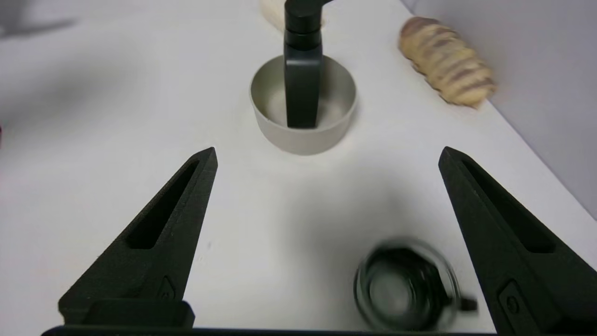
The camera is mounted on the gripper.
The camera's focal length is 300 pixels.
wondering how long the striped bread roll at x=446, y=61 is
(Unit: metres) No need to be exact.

0.16

